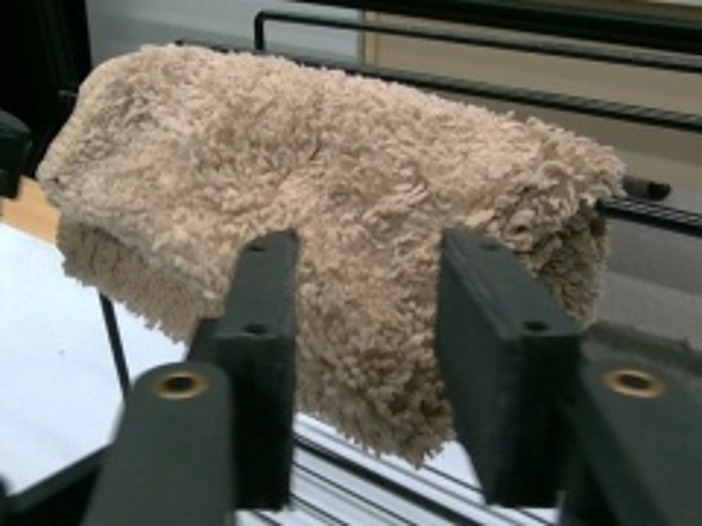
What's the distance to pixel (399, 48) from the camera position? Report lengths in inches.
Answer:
57.0
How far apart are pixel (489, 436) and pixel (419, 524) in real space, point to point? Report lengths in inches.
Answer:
12.1
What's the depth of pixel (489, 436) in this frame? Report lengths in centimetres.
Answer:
8.2
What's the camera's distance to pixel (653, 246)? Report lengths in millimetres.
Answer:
1730
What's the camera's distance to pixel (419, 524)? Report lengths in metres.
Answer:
0.362
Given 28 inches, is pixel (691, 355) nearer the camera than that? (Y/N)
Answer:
N
